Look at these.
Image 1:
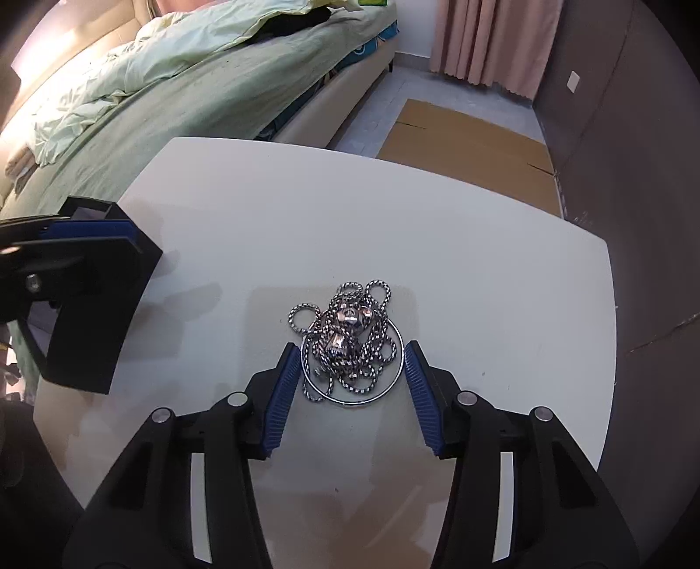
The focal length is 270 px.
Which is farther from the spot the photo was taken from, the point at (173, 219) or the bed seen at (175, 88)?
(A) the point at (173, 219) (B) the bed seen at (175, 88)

B

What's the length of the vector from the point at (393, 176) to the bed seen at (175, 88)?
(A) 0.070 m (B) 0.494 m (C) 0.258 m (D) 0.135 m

B

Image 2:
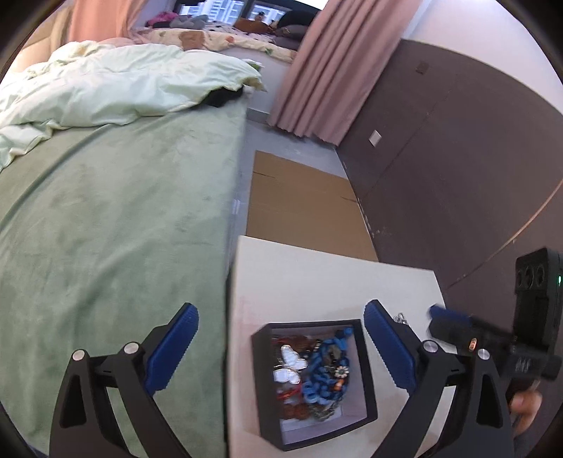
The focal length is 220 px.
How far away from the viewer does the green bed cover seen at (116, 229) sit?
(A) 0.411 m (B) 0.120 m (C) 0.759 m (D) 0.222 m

D

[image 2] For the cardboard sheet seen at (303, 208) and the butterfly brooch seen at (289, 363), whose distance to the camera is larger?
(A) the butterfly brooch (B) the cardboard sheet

B

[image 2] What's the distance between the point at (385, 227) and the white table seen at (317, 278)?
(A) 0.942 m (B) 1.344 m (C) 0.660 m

A

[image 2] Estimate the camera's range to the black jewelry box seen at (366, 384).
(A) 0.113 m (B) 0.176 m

B

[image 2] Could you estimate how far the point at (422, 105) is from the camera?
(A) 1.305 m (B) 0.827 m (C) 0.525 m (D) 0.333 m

B

